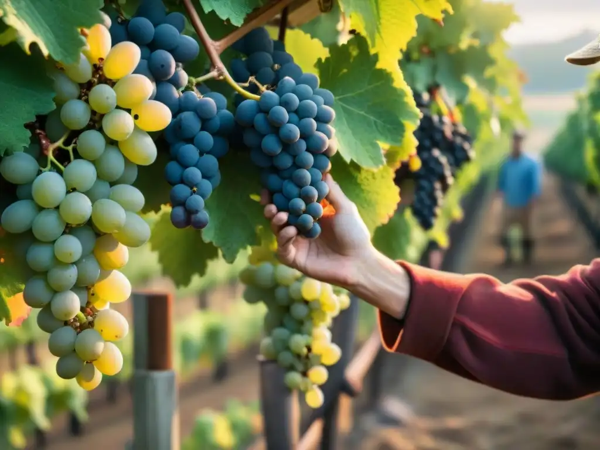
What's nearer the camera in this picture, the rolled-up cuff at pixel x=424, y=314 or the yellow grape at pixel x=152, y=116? the yellow grape
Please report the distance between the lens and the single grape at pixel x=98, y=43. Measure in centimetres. around 74.7 centimetres
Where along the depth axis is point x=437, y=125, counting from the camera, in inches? around 54.1 inches
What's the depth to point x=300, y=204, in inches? around 32.6 inches
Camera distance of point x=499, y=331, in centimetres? around 115.9 centimetres
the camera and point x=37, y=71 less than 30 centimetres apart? no
